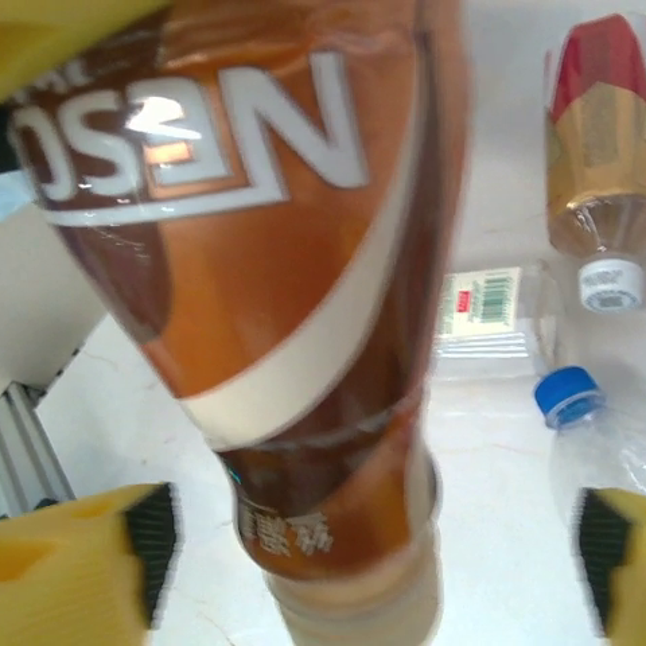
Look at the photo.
Q1. Seen from the camera, would moving leftward make the gripper's sideways miss of the red-and-gold bottle at column 608, row 135 worse?
A1. yes

Q2. Imagine wiping the image blank with a sideways stroke beginning at the right border. Does the red-and-gold bottle at column 608, row 135 vanish ahead of the centre point?
A2. yes

